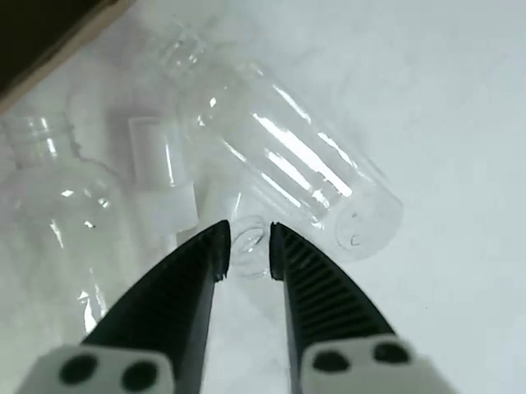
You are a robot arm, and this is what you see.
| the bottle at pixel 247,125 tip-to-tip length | 16 centimeters |
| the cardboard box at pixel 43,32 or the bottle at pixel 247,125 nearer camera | The cardboard box |
